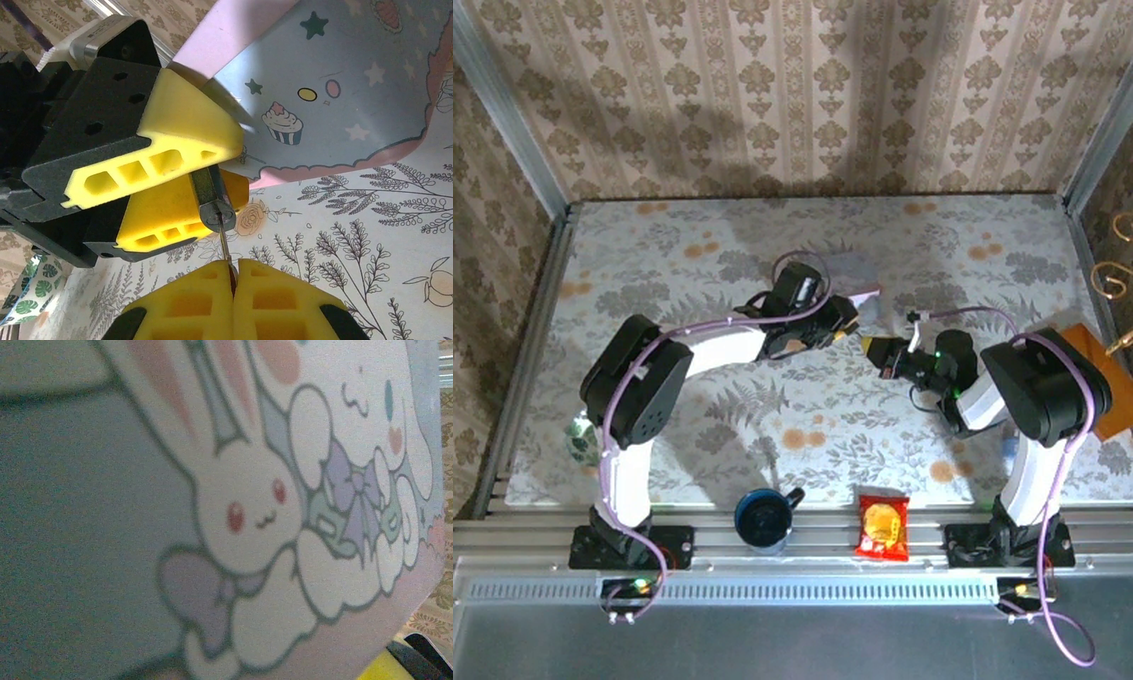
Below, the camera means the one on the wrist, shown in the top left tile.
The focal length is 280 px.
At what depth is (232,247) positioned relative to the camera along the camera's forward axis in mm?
202

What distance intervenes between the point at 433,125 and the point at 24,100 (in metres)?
0.19

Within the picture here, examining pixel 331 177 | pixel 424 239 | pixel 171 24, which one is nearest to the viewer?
pixel 424 239

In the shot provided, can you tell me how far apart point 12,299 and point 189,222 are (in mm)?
513

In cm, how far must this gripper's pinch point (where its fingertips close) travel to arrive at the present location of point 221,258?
11.5

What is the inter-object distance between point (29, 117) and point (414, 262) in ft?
0.55

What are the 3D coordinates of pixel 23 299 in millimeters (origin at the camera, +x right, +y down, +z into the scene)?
(-287, 182, 382)

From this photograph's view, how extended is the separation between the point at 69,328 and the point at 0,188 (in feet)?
1.12

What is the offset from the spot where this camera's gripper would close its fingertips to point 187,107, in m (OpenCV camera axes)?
(-0.015, -0.057, 0.002)

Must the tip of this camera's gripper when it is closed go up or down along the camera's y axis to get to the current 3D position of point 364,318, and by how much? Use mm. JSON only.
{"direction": "down", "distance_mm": 28}

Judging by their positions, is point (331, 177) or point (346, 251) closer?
point (346, 251)

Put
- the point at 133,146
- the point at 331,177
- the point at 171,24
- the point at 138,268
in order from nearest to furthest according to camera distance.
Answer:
the point at 133,146, the point at 331,177, the point at 138,268, the point at 171,24

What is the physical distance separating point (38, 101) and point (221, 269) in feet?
0.32

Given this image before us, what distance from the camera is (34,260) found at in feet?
1.56

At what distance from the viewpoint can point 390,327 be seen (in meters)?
0.11

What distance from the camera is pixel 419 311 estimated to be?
0.10m

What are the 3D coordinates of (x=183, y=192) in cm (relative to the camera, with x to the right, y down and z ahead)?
(-2.0, 1.0, 12.3)

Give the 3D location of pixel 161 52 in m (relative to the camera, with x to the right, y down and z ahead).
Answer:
(-0.190, -0.332, 0.782)

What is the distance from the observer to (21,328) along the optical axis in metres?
0.50

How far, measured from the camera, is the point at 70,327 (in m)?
0.34

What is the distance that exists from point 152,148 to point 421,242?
116mm

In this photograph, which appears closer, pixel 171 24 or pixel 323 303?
pixel 323 303

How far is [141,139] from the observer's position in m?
0.08

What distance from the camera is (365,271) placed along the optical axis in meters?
0.13

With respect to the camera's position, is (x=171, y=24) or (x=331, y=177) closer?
(x=331, y=177)

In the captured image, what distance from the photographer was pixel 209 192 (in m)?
0.10

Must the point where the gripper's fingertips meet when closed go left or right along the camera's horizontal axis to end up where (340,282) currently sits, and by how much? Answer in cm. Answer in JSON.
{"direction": "right", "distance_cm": 5.3}
